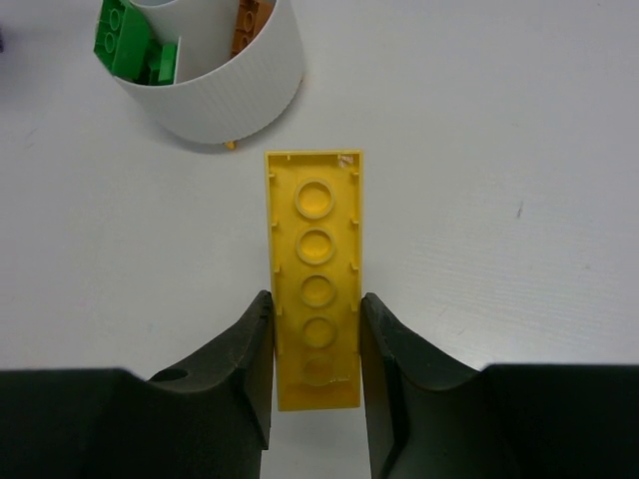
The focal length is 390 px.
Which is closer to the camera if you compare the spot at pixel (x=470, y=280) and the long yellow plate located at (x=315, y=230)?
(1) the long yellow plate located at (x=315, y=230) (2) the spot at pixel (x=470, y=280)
(1)
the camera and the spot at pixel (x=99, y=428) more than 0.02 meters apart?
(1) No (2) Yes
(2)
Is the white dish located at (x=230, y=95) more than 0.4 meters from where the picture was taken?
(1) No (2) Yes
(1)
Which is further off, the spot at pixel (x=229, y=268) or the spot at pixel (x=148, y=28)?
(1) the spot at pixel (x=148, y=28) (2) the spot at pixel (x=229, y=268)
(2)
